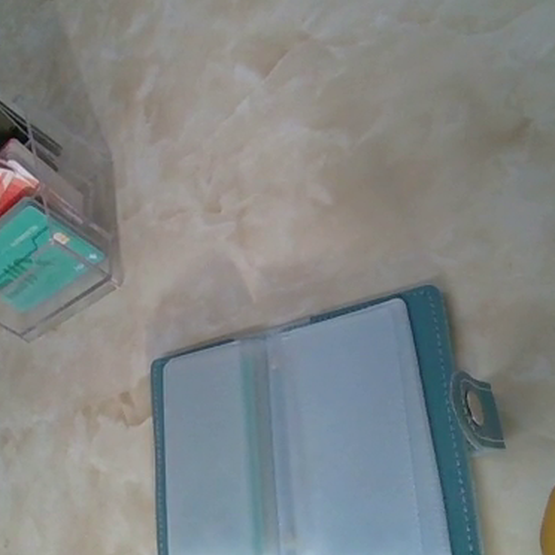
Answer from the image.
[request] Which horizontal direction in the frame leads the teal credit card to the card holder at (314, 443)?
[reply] right
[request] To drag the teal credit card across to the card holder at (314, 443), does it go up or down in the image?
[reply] down
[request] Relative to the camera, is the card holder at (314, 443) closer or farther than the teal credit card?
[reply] closer
